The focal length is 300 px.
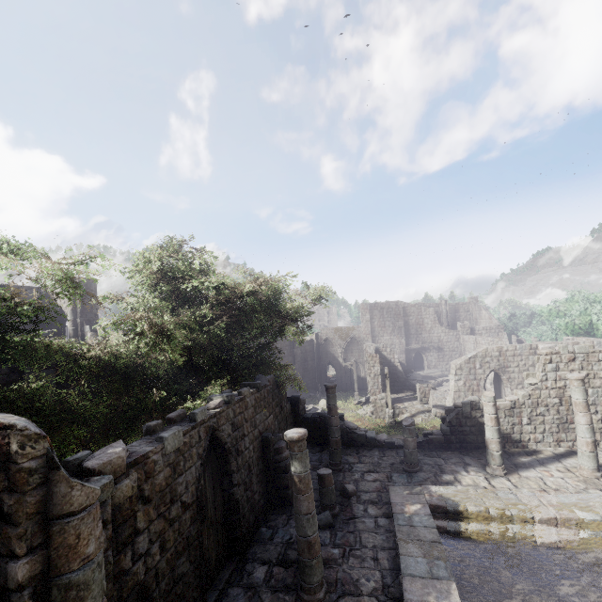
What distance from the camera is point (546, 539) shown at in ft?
31.1

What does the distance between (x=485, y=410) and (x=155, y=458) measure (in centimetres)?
1302

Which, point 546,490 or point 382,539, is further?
point 546,490

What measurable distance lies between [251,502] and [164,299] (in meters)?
8.46

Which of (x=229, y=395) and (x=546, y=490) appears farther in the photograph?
(x=546, y=490)

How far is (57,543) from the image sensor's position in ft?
12.3

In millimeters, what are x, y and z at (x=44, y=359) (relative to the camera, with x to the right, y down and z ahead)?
(-7664, 1758, 9000)

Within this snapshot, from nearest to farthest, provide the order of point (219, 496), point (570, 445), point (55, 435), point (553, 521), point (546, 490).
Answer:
point (55, 435)
point (219, 496)
point (553, 521)
point (546, 490)
point (570, 445)

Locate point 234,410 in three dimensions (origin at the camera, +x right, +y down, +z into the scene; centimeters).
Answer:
(-219, 362, 993)

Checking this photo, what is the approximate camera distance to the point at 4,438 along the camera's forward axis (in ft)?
11.8

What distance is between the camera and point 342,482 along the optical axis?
13188 millimetres

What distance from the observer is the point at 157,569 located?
19.5 feet

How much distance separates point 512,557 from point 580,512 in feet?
10.1

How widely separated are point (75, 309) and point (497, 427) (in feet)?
87.7

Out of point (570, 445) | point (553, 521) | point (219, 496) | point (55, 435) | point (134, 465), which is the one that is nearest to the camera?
point (134, 465)

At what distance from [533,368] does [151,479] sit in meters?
30.0

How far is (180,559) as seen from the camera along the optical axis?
21.6 feet

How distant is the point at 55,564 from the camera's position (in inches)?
147

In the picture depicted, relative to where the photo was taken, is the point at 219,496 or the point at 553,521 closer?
the point at 219,496

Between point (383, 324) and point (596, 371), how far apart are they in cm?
3283

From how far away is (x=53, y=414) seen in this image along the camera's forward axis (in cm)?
940

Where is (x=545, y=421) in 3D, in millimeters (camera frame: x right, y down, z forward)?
(11999, 5942, 14797)

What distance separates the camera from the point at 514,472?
42.2ft
